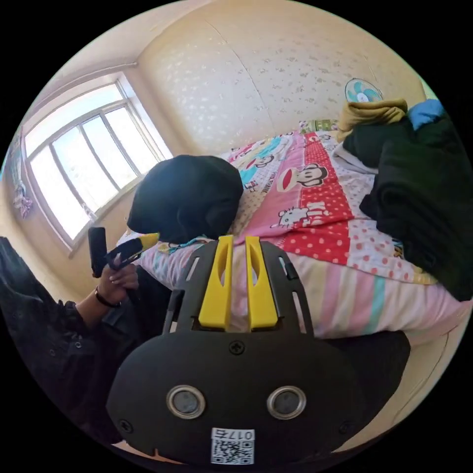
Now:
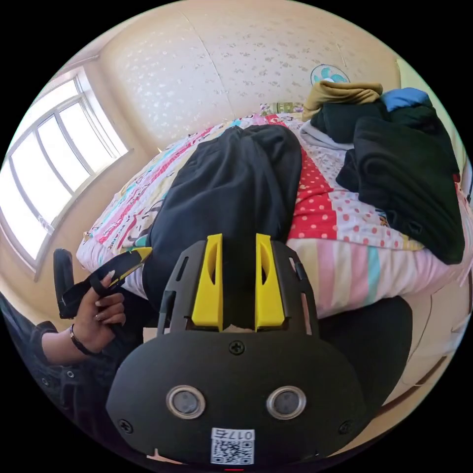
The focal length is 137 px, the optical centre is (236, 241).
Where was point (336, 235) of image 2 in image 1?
[347, 261]
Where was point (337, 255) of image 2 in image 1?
[343, 281]
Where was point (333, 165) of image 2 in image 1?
[361, 191]
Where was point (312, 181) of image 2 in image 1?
[336, 207]
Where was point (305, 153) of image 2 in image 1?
[336, 178]
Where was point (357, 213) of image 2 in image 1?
[371, 242]
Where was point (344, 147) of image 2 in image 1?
[373, 171]
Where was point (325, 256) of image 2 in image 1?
[332, 280]
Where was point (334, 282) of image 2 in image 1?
[336, 305]
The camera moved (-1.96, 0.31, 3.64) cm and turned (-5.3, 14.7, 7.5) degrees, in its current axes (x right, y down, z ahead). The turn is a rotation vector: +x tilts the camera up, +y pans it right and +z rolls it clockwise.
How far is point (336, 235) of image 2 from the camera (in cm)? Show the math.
In image 1: (347, 261)
Lens distortion: too large to triangulate
Estimated depth ≈ 14.6 cm
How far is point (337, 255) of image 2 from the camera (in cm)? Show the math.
In image 1: (343, 281)
Lens distortion: too large to triangulate
Estimated depth ≈ 13.9 cm
